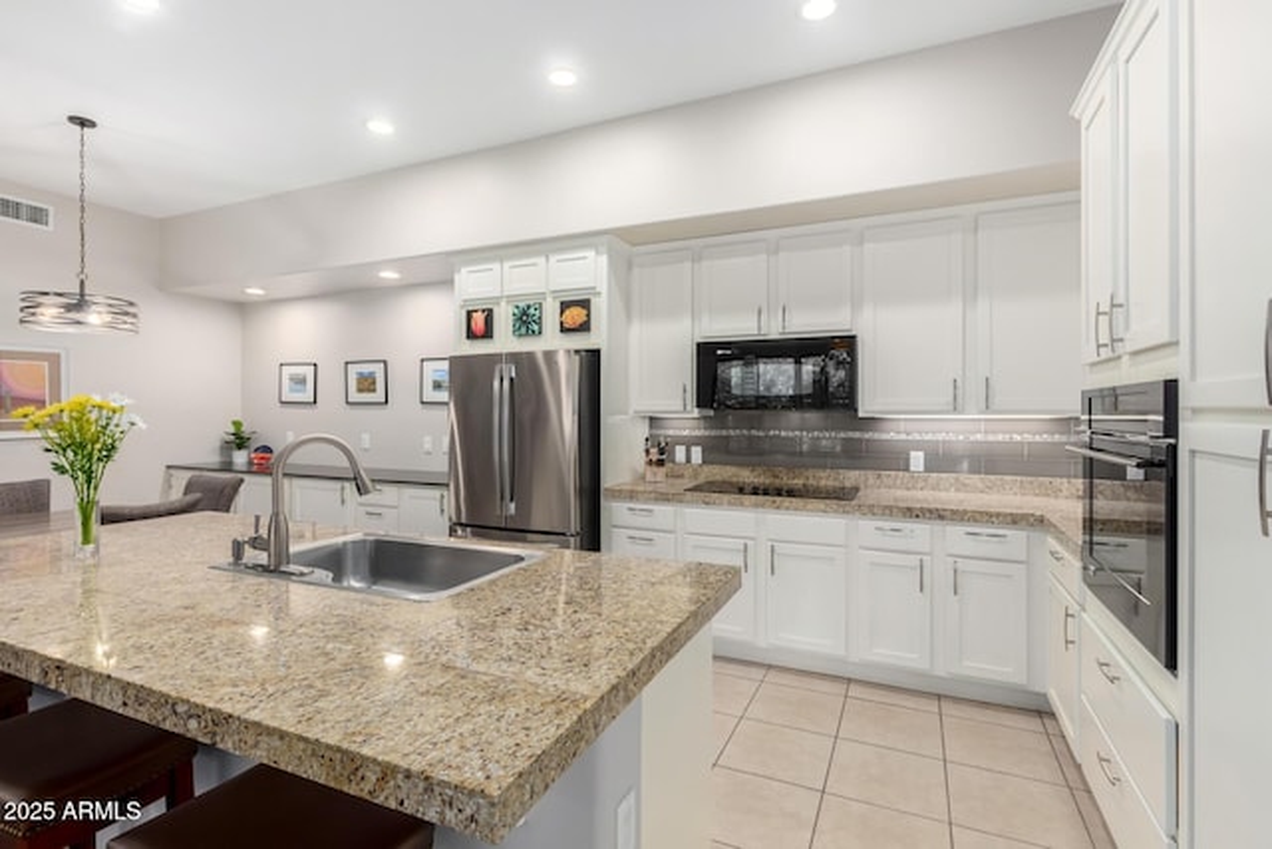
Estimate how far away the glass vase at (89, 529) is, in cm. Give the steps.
Endpoints: (87, 502), (86, 560)
True span ≈ 16.7 cm
Apparent span = √((87 − 86)² + (560 − 502)²) = 58 px
Focal length ≈ 620 px
Distance = focal length × true span ÷ apparent span = 620 × 16.7 ÷ 58 = 178.5 cm
